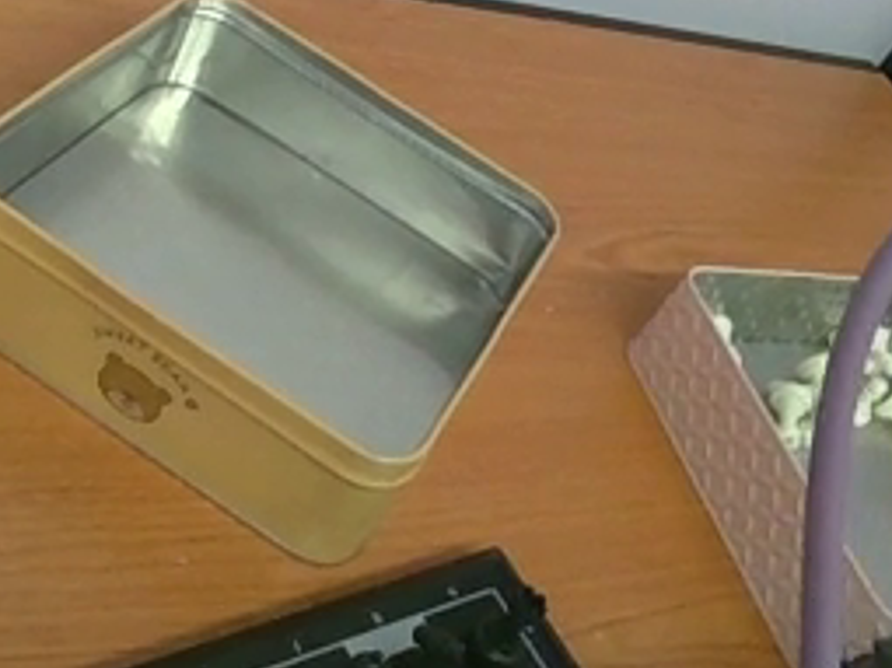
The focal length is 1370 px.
**How far away does the gold tin @ (208, 236) sit from the point where this was shot? No need to be exact.**
Around 55 cm.

**Width across the gold tin @ (208, 236), please. No need to be exact.**
Somewhere near 20 cm.

